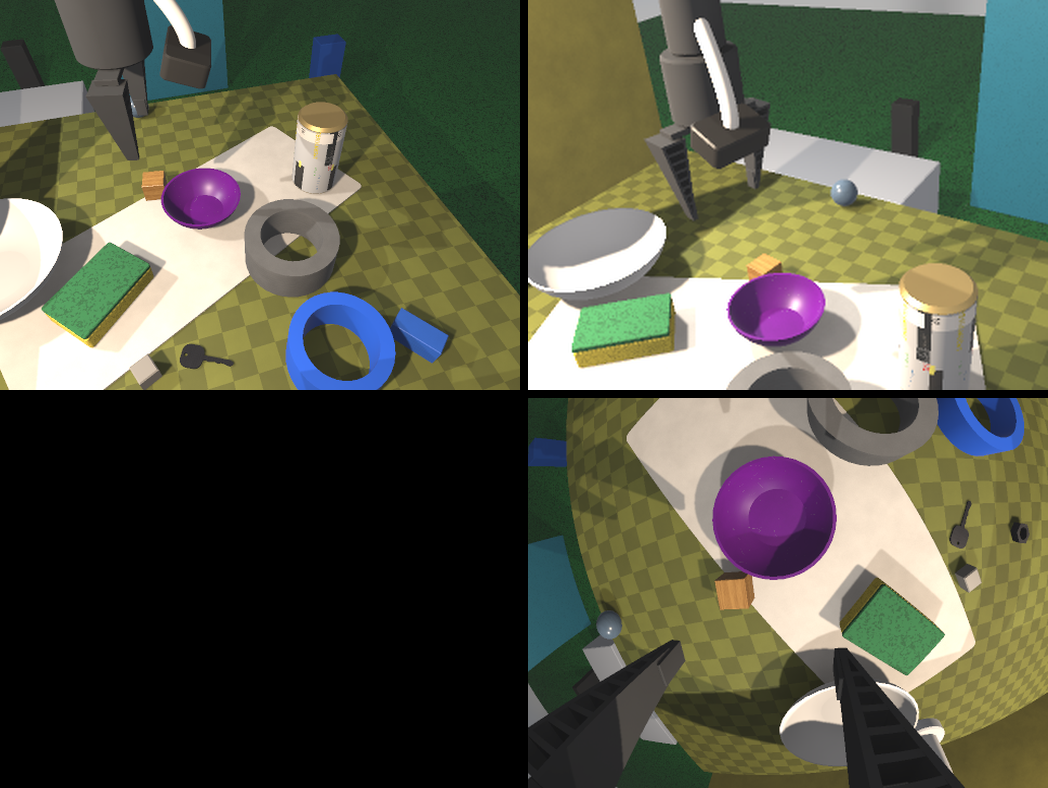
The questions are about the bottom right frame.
Relative to the jaws, the side-to-side position of the block located at [968, 578] is 20.4 cm right.
The bowl located at [774, 517] sits 22.2 cm from the camera.
The TCP must translate sideways to align with the cube located at [735, 590], by 4.3 cm left.
The gap between the jaw tips and the sponge located at [890, 628] is about 16.7 cm.
Taken left-right from the claw, the ball located at [609, 625] is located 23.5 cm left.
Aligning the fingers with the roll of tape located at [870, 444], as seen in the wrist camera, takes a vertical move of 12.2 cm up.
The alignment correction needed for the key located at [960, 530] in the end effector's frame is 19.7 cm right and 5.6 cm up.
